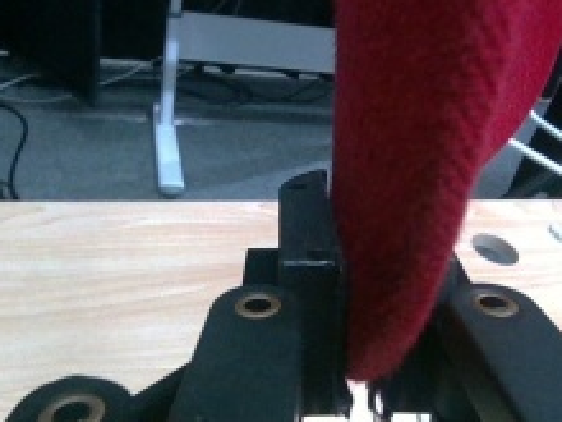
Q: How much extra distance from the camera does the point at x=80, y=177 have compared with the point at x=98, y=272, in m? No need to be exact. Leave out the unit.
A: 1.1
Q: Which object lies further away from the lens, the red cloth at x=445, y=124 or the point at x=307, y=3?
A: point at x=307, y=3
Q: What's the camera's distance to the point at x=118, y=26, in m? No need to be exact. Leave out the unit.
A: 2.0
Q: How far from the camera would you say the point at x=80, y=185 is, in m? No need to be exact. Leave out the unit.
A: 1.5
Q: How far are the red cloth at x=445, y=124 and the point at x=98, y=272 from each other, in m? No need to be exact. Leave out the unit.
A: 0.4
Q: The point at x=236, y=407 and the point at x=251, y=16: which of them is farther from the lens?
A: point at x=251, y=16
